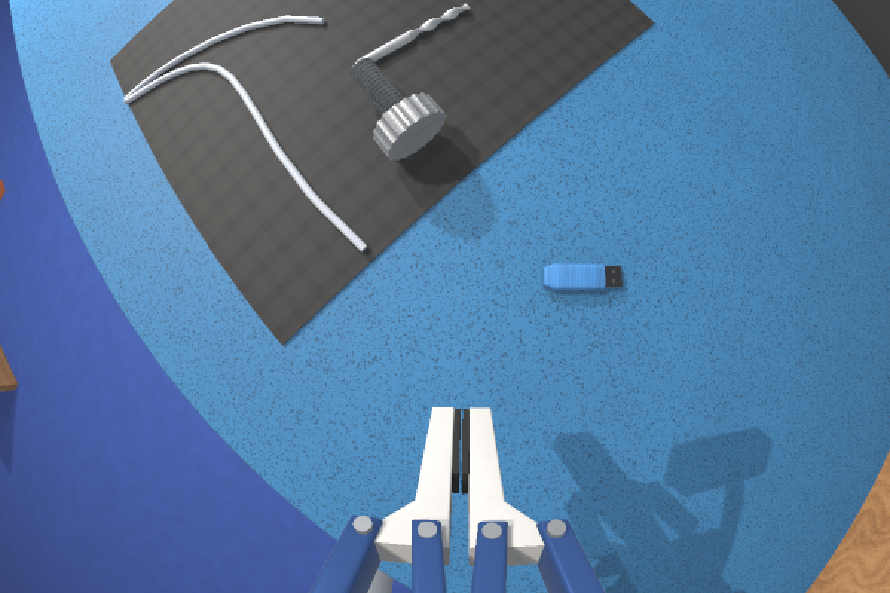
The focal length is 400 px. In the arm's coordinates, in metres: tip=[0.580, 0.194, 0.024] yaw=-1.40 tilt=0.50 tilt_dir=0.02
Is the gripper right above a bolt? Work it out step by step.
Bolt: at (404, 118)
Where the gripper would land: (449, 375)
Gap right in the picture ≈ -0.027 m
Gap up in the picture ≈ 0.126 m
Picture right, in the arm's axes = (cos(yaw), sin(yaw)) = (cos(-1.40), sin(-1.40)) = (0.170, -0.985)
Picture up, in the arm's axes = (-sin(yaw), cos(yaw)) = (0.985, 0.170)
Move = gap right * picture right + gap up * picture up = -0.027 * (0.170, -0.985) + 0.126 * (0.985, 0.170) = (0.120, 0.048) m
Goal = tip + move = (0.580, 0.194) + (0.120, 0.048) = (0.700, 0.242) m
Length of the move = sqrt(0.120^2 + 0.048^2) = 0.129 m
Lined up (within 0.02 m)? 0.129 >= 0.02, so no
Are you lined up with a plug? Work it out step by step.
Plug: at (580, 277)
Where the gripper would land: (449, 375)
Gap right in the picture ≈ 0.070 m
Gap up in the picture ≈ 0.054 m
Picture right, in the arm's axes = (cos(yaw), sin(yaw)) = (cos(-1.40), sin(-1.40)) = (0.170, -0.985)
Picture up, in the arm's axes = (-sin(yaw), cos(yaw)) = (0.985, 0.170)
Move = gap right * picture right + gap up * picture up = 0.070 * (0.170, -0.985) + 0.054 * (0.985, 0.170) = (0.065, -0.060) m
Goal = tip + move = (0.580, 0.194) + (0.065, -0.060) = (0.645, 0.134) m
Length of the move = sqrt(0.065^2 + (-0.060)^2) = 0.088 m
Lined up (within 0.02 m)? 0.088 >= 0.02, so no
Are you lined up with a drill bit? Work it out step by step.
Drill bit: at (413, 34)
Where the gripper would land: (449, 375)
Gap right in the picture ≈ -0.030 m
Gap up in the picture ≈ 0.207 m
Picture right, in the arm's axes = (cos(yaw), sin(yaw)) = (cos(-1.40), sin(-1.40)) = (0.170, -0.985)
Picture up, in the arm's axes = (-sin(yaw), cos(yaw)) = (0.985, 0.170)
Move = gap right * picture right + gap up * picture up = -0.030 * (0.170, -0.985) + 0.207 * (0.985, 0.170) = (0.199, 0.065) m
Goal = tip + move = (0.580, 0.194) + (0.199, 0.065) = (0.779, 0.259) m
Length of the move = sqrt(0.199^2 + 0.065^2) = 0.209 m
Lined up (within 0.02 m)? 0.209 >= 0.02, so no
